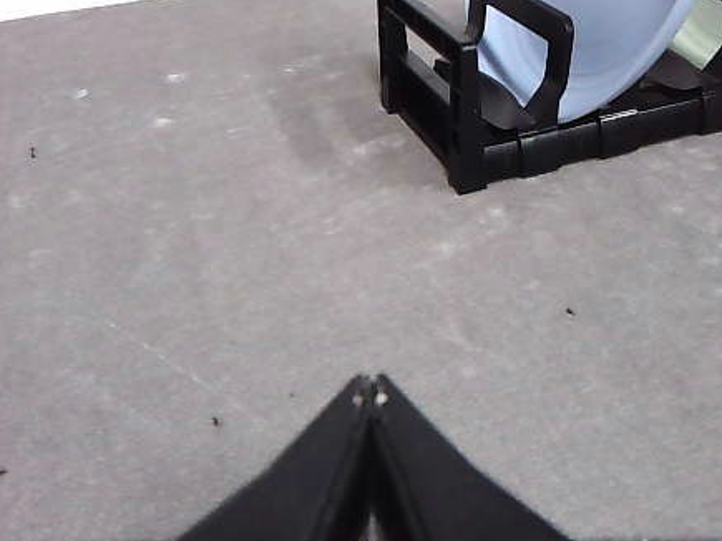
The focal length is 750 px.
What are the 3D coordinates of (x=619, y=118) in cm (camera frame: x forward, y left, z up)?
(40.1, -13.9, 8.2)

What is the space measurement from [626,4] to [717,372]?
201 millimetres

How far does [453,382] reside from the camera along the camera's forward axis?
0.283m

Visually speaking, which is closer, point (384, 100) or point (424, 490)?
point (424, 490)

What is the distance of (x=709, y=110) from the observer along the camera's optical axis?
41.7cm

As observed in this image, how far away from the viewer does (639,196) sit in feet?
1.229

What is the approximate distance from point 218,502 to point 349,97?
12.27 inches

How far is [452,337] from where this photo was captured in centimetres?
30.2

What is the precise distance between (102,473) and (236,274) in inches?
4.42

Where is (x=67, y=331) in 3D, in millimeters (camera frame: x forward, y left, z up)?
(319, 123, -25)

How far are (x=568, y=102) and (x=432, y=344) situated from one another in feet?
0.554

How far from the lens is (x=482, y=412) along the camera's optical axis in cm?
27.0

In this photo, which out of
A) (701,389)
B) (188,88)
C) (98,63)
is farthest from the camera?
(98,63)

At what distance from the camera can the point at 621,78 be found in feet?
1.185

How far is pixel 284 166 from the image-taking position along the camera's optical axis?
42.2 cm

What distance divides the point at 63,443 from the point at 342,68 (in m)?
0.344

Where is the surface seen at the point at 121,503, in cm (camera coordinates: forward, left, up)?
(25.0, 7.8, -7.6)

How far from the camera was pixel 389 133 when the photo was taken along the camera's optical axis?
17.60 inches

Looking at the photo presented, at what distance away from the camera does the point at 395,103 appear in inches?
18.35

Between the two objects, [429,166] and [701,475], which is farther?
[429,166]

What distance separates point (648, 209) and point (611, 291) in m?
0.069

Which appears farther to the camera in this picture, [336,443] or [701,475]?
[701,475]

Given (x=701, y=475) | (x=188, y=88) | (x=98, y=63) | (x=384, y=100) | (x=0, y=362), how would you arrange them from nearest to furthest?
(x=701, y=475), (x=0, y=362), (x=384, y=100), (x=188, y=88), (x=98, y=63)
